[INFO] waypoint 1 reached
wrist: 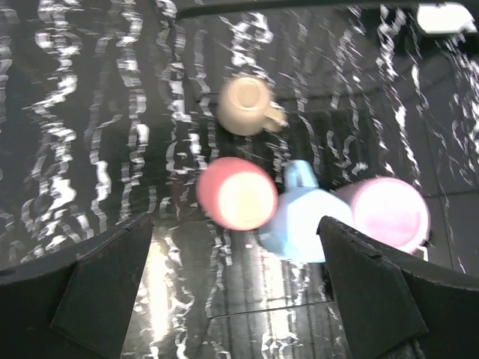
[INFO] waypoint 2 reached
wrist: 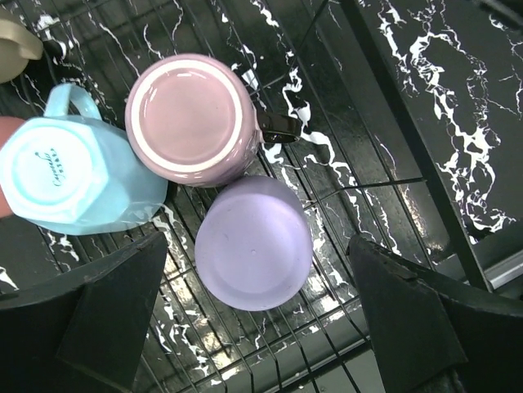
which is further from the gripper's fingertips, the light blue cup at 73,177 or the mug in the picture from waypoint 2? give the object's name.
the mug
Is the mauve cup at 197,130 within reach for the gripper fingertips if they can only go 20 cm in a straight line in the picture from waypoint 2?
yep
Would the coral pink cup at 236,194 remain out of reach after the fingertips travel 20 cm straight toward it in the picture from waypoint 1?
nope
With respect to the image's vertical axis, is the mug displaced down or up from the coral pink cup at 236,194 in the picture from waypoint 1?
up
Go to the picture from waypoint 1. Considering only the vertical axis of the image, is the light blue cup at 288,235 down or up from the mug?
down
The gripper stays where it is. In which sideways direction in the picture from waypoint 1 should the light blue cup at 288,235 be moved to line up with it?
left
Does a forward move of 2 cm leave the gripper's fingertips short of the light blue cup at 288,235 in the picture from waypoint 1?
yep
